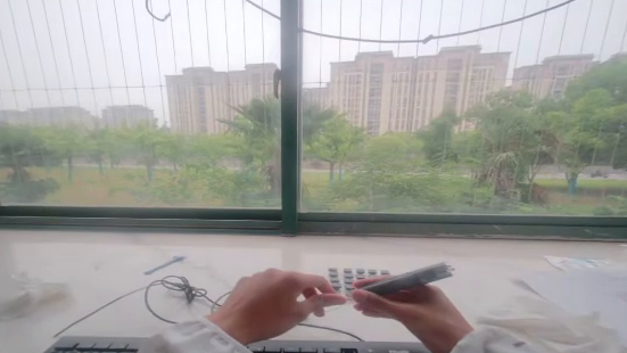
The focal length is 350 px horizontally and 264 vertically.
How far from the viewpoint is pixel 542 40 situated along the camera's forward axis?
5.501 m

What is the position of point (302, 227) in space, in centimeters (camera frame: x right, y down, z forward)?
(-3.1, 18.8, 93.7)

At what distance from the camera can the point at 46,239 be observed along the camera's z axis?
0.841m

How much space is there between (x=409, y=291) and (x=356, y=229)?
1.786ft

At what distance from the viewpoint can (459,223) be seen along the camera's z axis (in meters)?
0.899

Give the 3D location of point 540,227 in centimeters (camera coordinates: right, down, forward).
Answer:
(58.2, 17.8, 91.8)

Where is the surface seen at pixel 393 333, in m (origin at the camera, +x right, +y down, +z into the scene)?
(0.099, 0.258, 0.411)

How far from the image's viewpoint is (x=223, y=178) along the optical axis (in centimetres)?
633.5

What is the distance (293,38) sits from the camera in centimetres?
86.1

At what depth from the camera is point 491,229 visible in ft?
2.990

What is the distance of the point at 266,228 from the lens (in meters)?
0.939

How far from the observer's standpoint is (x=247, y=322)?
0.974ft

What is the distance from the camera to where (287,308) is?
325 mm
